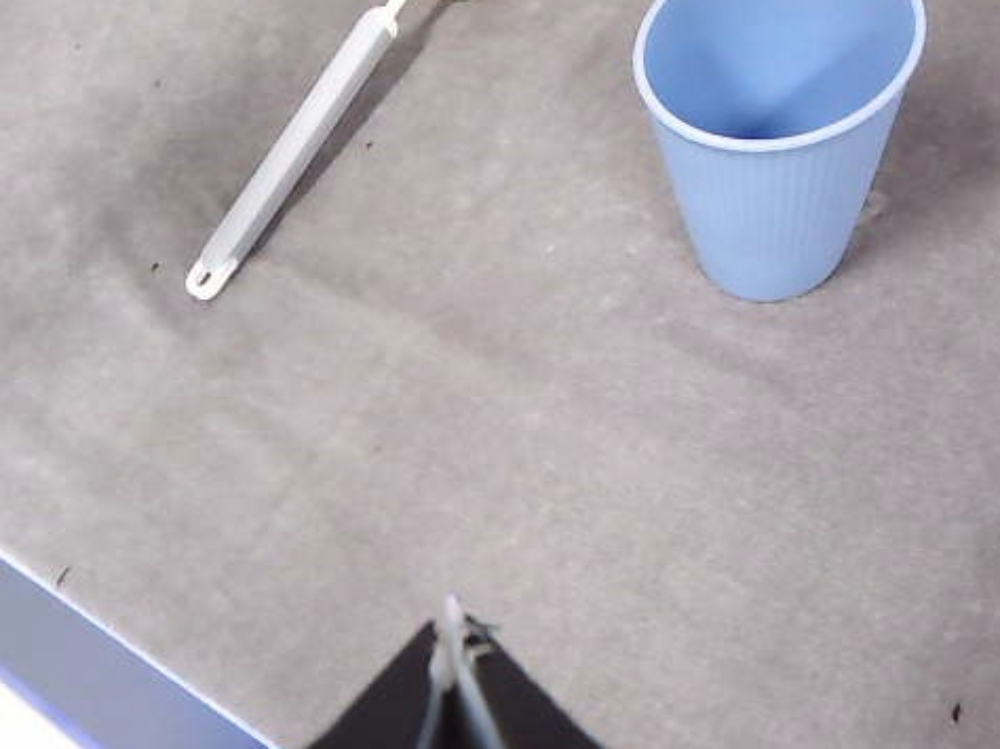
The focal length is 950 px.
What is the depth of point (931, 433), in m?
0.34
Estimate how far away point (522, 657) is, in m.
0.35
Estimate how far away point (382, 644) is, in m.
0.37
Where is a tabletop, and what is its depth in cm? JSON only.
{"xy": [608, 488], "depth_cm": 36.4}
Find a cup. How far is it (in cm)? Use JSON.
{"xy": [777, 114], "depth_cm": 34.7}
